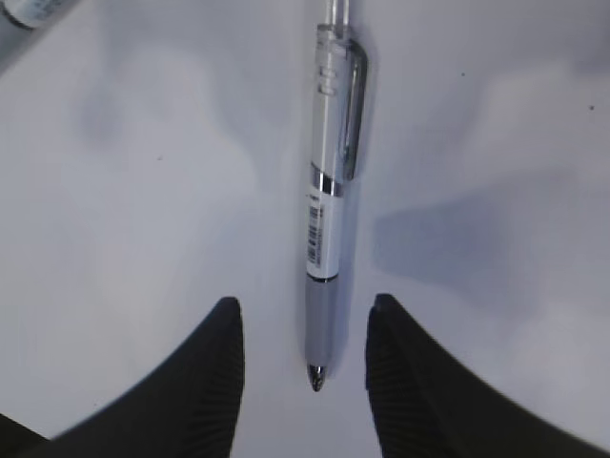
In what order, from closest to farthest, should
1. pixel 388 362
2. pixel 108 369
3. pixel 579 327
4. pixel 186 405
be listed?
1. pixel 186 405
2. pixel 388 362
3. pixel 579 327
4. pixel 108 369

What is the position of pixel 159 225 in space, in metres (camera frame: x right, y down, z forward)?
(-0.055, 0.006, 0.175)

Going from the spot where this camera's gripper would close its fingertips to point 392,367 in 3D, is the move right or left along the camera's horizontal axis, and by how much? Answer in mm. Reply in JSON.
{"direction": "right", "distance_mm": 18}

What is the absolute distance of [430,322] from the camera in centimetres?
18.2

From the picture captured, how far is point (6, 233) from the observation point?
0.598ft

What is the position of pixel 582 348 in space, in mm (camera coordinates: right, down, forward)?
(105, 53, 180)

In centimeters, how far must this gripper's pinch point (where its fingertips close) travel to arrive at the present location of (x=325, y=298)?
5.0

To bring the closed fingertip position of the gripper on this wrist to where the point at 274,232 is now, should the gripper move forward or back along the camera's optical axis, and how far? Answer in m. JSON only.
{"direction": "forward", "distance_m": 0.051}

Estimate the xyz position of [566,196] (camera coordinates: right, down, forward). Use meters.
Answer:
(0.087, -0.005, 0.158)

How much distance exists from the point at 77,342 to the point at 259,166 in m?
0.115

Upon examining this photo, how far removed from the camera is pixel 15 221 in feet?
0.591

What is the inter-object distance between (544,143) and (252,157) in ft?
0.315

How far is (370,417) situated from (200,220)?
0.369 ft

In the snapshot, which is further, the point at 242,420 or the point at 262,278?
the point at 242,420

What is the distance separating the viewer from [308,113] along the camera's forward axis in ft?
0.506

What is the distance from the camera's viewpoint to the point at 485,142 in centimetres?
15.3

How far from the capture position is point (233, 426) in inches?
4.25

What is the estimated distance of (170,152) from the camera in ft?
0.536

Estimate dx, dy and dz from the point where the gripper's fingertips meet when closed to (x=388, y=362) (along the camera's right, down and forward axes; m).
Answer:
(0.018, 0.006, -0.024)

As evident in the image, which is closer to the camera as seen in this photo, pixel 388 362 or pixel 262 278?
pixel 388 362

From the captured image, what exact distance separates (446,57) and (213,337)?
10.7 cm

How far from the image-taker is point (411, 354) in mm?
88

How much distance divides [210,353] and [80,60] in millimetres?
114

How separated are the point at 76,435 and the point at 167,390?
0.015 metres

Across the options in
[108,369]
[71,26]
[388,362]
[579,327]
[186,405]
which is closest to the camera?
[186,405]

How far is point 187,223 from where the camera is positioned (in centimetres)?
17.4

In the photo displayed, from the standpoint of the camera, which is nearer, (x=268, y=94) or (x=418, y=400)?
(x=418, y=400)
